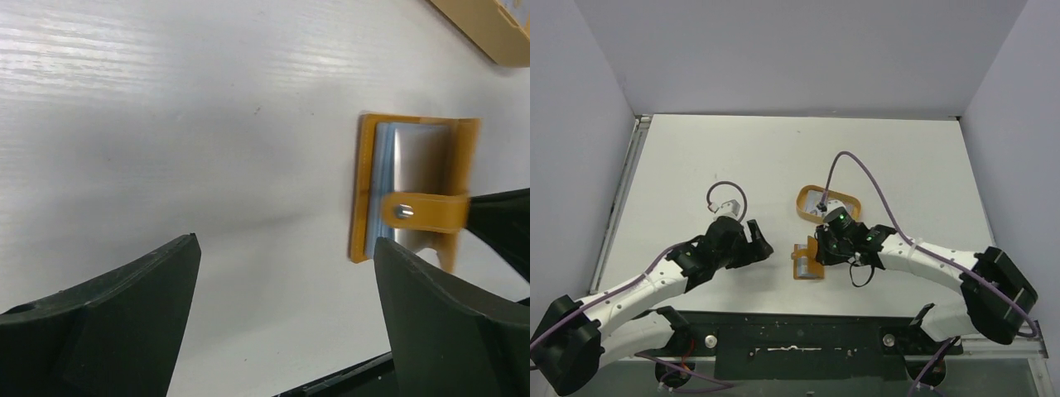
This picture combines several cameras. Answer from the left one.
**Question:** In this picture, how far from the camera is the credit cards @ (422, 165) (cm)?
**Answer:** about 23.9 cm

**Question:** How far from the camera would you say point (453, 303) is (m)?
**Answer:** about 0.074 m

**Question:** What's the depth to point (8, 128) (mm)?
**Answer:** about 156 mm

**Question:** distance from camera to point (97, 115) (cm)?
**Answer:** about 16.9 cm

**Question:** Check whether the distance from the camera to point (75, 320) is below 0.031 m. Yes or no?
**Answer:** no

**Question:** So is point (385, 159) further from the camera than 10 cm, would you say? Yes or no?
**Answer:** yes

